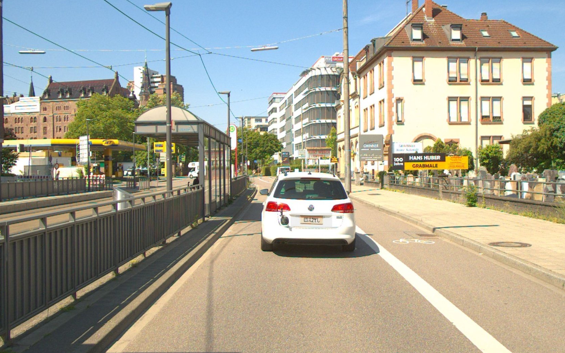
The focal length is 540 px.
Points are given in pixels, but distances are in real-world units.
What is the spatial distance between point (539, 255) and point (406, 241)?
321 centimetres

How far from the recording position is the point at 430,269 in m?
8.32

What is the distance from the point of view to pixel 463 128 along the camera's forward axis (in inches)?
1883

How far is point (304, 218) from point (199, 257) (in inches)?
80.0

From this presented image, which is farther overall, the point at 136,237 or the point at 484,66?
the point at 484,66

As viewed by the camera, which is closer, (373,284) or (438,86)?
(373,284)

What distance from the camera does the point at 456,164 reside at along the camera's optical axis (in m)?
33.9

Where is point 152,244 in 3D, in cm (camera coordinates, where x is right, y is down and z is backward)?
(-218, 108, -923)

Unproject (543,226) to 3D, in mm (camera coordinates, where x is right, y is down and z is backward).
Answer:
(6244, 1130, -12786)

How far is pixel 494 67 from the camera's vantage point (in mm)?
48107

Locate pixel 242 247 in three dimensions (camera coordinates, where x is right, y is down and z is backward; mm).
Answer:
(-787, 1331, -10774)

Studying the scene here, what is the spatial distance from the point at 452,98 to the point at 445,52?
395cm

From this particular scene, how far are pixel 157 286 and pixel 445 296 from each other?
352cm

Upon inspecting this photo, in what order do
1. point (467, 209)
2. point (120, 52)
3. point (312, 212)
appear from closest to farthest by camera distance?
1. point (312, 212)
2. point (467, 209)
3. point (120, 52)

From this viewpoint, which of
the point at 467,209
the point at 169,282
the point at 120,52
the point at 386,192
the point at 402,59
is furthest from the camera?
the point at 402,59

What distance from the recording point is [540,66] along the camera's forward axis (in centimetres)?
4821

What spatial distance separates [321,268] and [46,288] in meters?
4.28

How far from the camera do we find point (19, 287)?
4727 mm

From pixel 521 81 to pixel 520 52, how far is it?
2.49 metres

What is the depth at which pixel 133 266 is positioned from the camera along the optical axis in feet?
26.0

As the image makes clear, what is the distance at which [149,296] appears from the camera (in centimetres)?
611

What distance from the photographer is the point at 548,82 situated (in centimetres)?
4827

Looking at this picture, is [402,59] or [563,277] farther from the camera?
[402,59]
